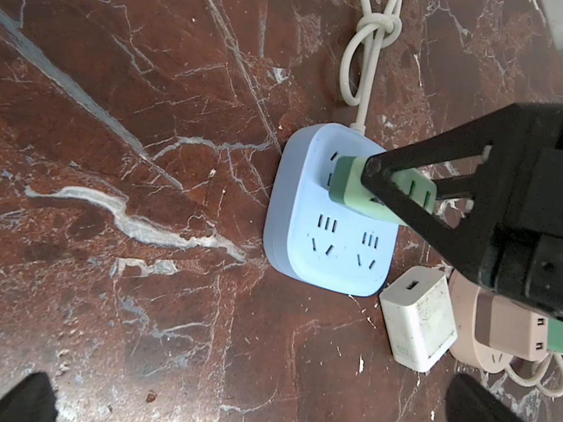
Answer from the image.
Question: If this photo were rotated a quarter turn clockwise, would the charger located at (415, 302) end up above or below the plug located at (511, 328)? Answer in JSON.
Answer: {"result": "above"}

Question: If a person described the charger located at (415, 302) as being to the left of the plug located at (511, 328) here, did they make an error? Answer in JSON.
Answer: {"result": "no"}

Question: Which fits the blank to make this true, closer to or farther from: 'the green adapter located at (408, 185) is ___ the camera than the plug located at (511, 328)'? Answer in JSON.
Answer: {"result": "closer to"}

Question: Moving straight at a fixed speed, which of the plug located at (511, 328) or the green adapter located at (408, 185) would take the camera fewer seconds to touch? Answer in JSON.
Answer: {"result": "the green adapter"}

